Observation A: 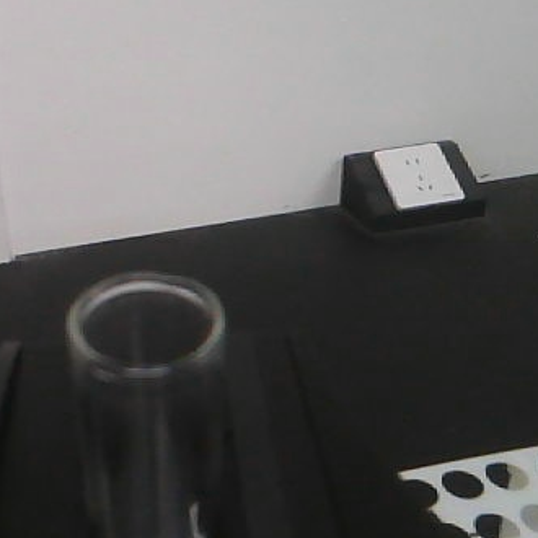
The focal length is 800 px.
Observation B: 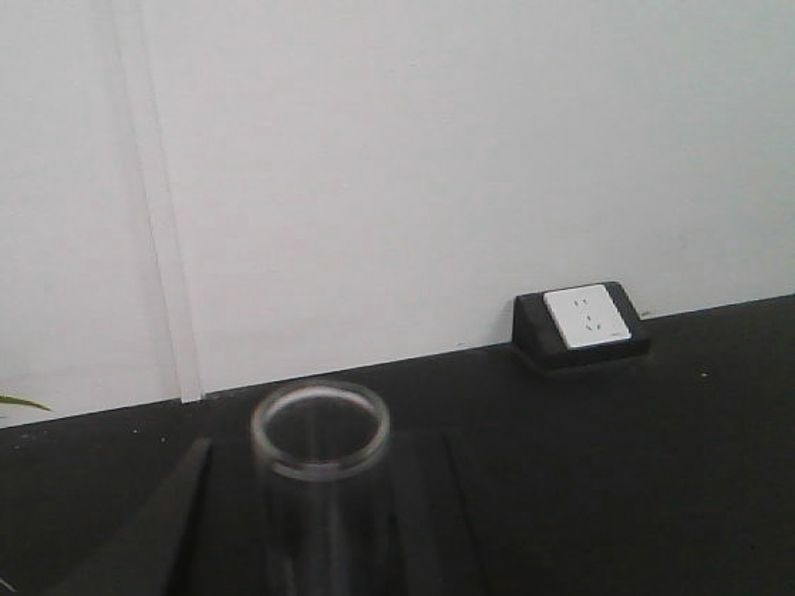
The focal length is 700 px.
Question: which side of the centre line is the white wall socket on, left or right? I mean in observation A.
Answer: right

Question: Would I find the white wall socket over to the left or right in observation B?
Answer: right

